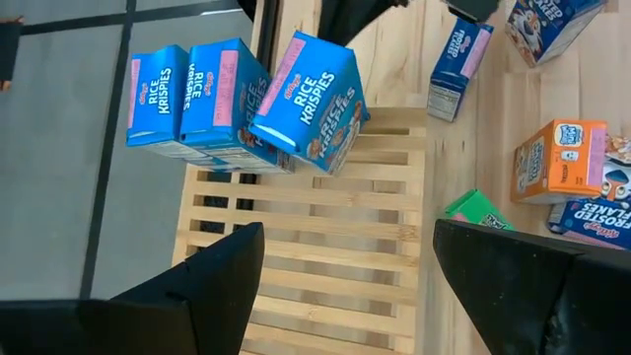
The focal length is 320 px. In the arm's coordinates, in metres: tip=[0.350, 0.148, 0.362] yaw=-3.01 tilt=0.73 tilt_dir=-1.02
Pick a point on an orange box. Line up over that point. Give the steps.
Orange box: pixel (559, 157)
Going straight down, the gripper lands at: (406, 263)
Error right in the image: about 0.150 m
Error up in the image: about 0.100 m
Image right, in the arm's axes = (cos(yaw), sin(yaw)) = (cos(-3.01), sin(-3.01)) = (-0.991, -0.131)
Image up, in the arm's axes = (-sin(yaw), cos(yaw)) = (0.131, -0.991)
Move = error right * image right + error up * image up = 0.150 * (-0.991, -0.131) + 0.100 * (0.131, -0.991) = (-0.136, -0.119) m
New position = tip + move = (0.350, 0.148) + (-0.136, -0.119) = (0.214, 0.029) m
Distance to move = sqrt((-0.136)^2 + (-0.119)^2) = 0.181 m
Lined up before the move (within 0.02 m)? 0.181 >= 0.02, so no
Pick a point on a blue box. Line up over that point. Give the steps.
Blue box: pixel (229, 77)
Going straight down, the gripper lands at: (406, 263)
Error right in the image: about -0.091 m
Error up in the image: about 0.115 m
Image right, in the arm's axes = (cos(yaw), sin(yaw)) = (cos(-3.01), sin(-3.01)) = (-0.991, -0.131)
Image up, in the arm's axes = (-sin(yaw), cos(yaw)) = (0.131, -0.991)
Move = error right * image right + error up * image up = -0.091 * (-0.991, -0.131) + 0.115 * (0.131, -0.991) = (0.105, -0.102) m
New position = tip + move = (0.350, 0.148) + (0.105, -0.102) = (0.455, 0.046) m
Distance to move = sqrt(0.105^2 + (-0.102)^2) = 0.146 m
Lined up before the move (within 0.02 m)? 0.146 >= 0.02, so no
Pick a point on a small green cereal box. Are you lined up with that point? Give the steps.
Small green cereal box: pixel (471, 208)
Going straight down, the gripper lands at: (406, 263)
Error right in the image: about 0.065 m
Error up in the image: about 0.055 m
Image right, in the arm's axes = (cos(yaw), sin(yaw)) = (cos(-3.01), sin(-3.01)) = (-0.991, -0.131)
Image up, in the arm's axes = (-sin(yaw), cos(yaw)) = (0.131, -0.991)
Move = error right * image right + error up * image up = 0.065 * (-0.991, -0.131) + 0.055 * (0.131, -0.991) = (-0.057, -0.063) m
New position = tip + move = (0.350, 0.148) + (-0.057, -0.063) = (0.293, 0.085) m
Distance to move = sqrt((-0.057)^2 + (-0.063)^2) = 0.085 m
Lined up (within 0.02 m)? 0.085 >= 0.02, so no
